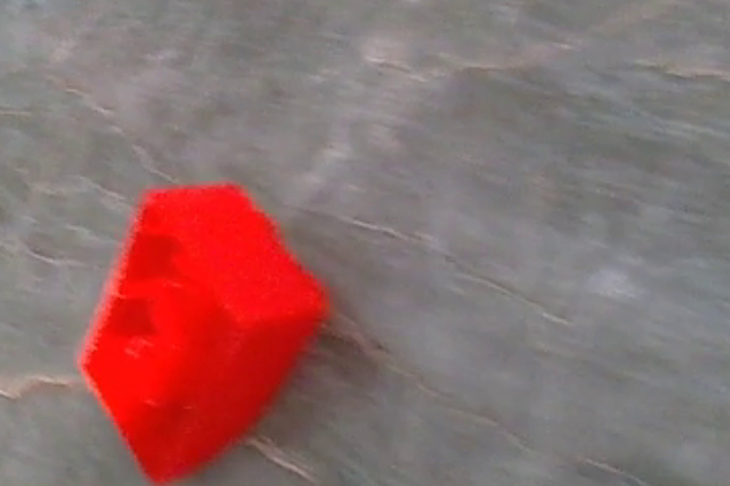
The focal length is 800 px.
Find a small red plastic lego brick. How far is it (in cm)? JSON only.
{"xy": [208, 316], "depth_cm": 12.9}
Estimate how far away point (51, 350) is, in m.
0.17
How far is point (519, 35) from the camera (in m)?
0.16
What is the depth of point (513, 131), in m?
0.15
